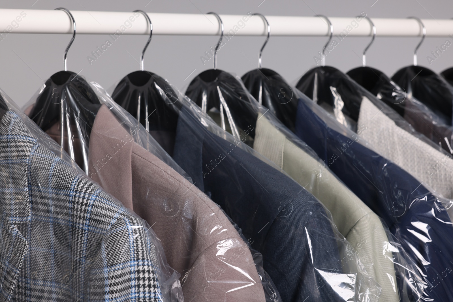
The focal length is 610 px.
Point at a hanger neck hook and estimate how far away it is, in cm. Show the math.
Pixel: (73, 34)
Edges: (67, 70), (68, 10)
Size in pixels = √((68 - 67)² + (70 - 10)²) = 60 px
Real size ≈ 8.1 cm
Distance from the camera = focal length · real size / size in pixels = 610 · 8.1 / 60 = 82.3 cm
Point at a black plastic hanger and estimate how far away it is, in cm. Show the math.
Pixel: (67, 106)
Edges: (56, 8), (85, 171)
Size in pixels = √((85 - 56)² + (171 - 8)²) = 166 px
Real size ≈ 21.8 cm
Distance from the camera = focal length · real size / size in pixels = 610 · 21.8 / 166 = 80.1 cm
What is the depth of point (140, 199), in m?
0.720
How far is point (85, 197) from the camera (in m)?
0.627
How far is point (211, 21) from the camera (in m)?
0.896
